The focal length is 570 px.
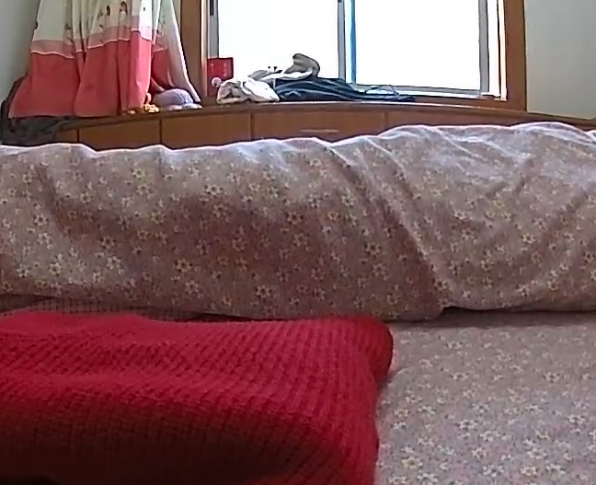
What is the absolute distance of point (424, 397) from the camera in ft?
1.162

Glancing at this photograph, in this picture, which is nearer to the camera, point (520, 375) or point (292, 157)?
point (520, 375)

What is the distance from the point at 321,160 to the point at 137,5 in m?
2.183

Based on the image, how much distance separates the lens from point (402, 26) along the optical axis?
2.552m

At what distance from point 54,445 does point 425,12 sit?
2.726 meters

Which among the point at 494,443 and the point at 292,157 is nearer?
the point at 494,443

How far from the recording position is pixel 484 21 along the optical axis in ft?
8.060

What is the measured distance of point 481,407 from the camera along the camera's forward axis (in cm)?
33.5

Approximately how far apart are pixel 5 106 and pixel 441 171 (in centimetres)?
248.1

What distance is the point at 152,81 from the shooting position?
8.053ft

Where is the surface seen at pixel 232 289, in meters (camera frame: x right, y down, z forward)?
(-0.057, 0.040, 0.483)

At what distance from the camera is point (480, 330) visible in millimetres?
480

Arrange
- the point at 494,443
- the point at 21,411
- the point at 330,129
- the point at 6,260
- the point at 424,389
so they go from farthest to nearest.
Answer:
1. the point at 330,129
2. the point at 6,260
3. the point at 424,389
4. the point at 494,443
5. the point at 21,411

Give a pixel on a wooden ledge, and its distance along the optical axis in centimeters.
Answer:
(326,120), 211.8 centimeters

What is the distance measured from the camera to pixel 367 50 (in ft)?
8.526

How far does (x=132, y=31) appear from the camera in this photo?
231.3 centimetres

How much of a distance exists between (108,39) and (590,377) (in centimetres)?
247.7

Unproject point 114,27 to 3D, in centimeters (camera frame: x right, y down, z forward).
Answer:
(-81.1, -100.4, 233.9)
